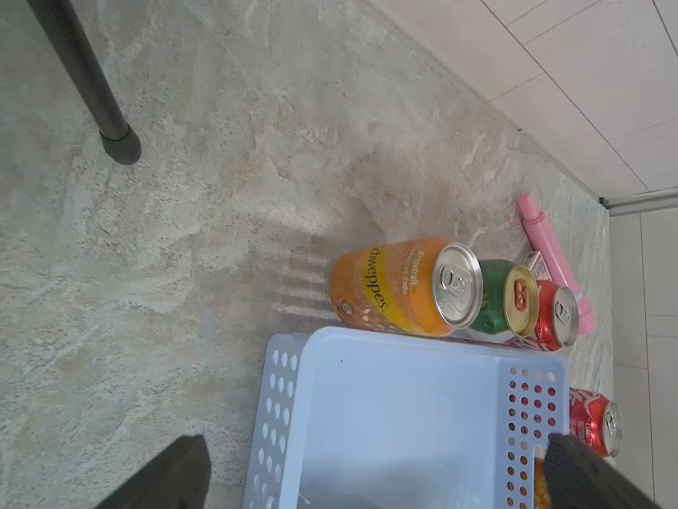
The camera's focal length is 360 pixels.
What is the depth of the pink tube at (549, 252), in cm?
54.2
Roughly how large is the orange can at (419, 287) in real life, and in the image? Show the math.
Real size ≈ 11.6 cm
Endpoints: (331, 287), (482, 287)
Apparent size = 482 - 331 = 151 px
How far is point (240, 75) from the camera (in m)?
0.28
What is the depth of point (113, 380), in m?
0.21
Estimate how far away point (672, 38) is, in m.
0.39
